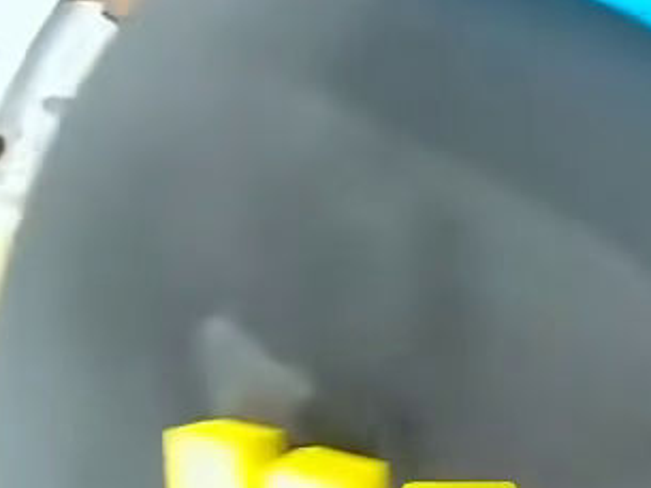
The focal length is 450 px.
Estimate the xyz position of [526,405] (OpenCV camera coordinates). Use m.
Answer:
(0.062, 0.051, 0.124)

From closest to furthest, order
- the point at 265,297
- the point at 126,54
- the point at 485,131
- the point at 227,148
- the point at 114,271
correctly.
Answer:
the point at 485,131 → the point at 265,297 → the point at 227,148 → the point at 114,271 → the point at 126,54

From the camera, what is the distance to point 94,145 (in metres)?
0.25

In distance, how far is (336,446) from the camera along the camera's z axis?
0.488 ft

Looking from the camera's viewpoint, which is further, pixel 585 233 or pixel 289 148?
pixel 289 148

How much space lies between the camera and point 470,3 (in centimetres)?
16.1

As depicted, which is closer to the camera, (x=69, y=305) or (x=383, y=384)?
(x=383, y=384)

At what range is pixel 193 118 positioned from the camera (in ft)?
0.69

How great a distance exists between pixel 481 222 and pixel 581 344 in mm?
52

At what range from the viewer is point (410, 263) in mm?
150

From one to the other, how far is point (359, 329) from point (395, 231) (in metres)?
0.04

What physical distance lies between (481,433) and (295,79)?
0.520 ft

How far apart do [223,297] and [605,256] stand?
14.3cm

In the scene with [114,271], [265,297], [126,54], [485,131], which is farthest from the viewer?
[126,54]

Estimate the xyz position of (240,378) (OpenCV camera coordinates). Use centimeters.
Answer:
(-3.5, 5.1, 17.1)

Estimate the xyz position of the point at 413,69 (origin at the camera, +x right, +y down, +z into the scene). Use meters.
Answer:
(0.030, -0.069, 0.165)

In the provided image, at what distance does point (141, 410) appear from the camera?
195 mm

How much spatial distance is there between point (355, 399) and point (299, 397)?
22 mm

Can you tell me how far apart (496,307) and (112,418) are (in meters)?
0.20

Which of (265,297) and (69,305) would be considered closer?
(265,297)

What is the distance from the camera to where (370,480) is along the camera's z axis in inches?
4.97

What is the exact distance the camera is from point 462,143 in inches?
5.90

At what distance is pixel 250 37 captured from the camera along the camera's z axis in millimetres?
207
